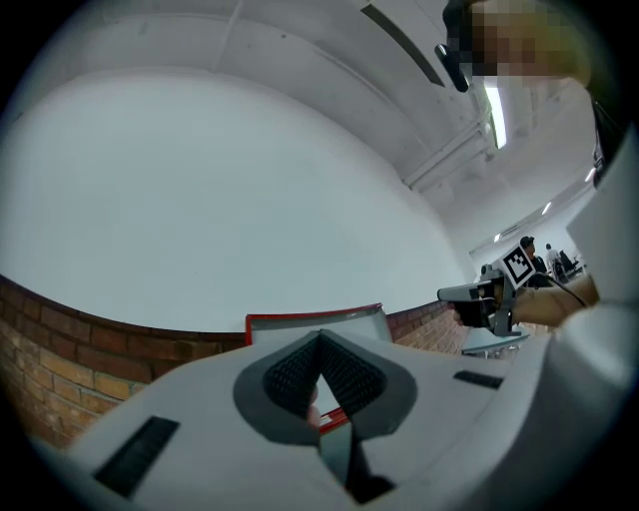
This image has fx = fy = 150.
Q: Depth to the surface at (452,231), please.
A: ~258.8 cm
Q: Depth to the surface at (288,185), please.
A: ~44.1 cm
Q: Depth to the surface at (318,176), please.
A: ~56.1 cm
Q: Depth to the surface at (215,275), please.
A: ~24.1 cm
Q: Depth to the surface at (239,252), please.
A: ~28.4 cm
Q: Depth to the surface at (186,275), please.
A: ~21.2 cm
Q: What's the straight distance from the surface at (186,275) over to the surface at (452,231)?
A: ~393.2 cm
